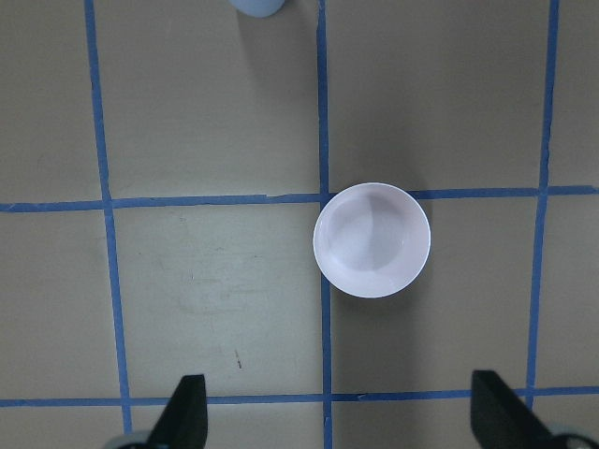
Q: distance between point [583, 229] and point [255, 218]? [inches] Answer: About 14.4 in apart.
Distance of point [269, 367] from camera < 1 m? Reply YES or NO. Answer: YES.
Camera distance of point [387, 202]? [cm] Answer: Approximately 46.8 cm.
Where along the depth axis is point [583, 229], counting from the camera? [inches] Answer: The depth is 18.9 in.
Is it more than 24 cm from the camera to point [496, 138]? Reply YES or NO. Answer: YES.
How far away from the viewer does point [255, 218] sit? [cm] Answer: That's 48.1 cm.
